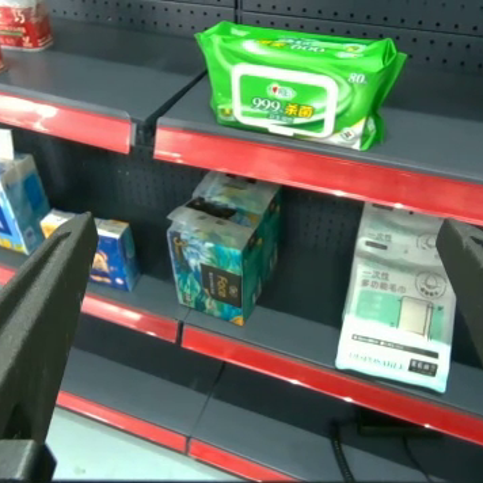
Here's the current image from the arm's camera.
Q: Can you estimate how wide the green wipes pack at <299, 82> actually is? Round it.
A: Best guess: 4 inches.
Q: Which sits closer to the camera, the white packet at <400, 299> or the green wipes pack at <299, 82>, in this frame?
A: The green wipes pack.
Q: The white packet at <400, 299> is how far from the green wipes pack at <299, 82>? Round it.
A: I'd say 17 inches.
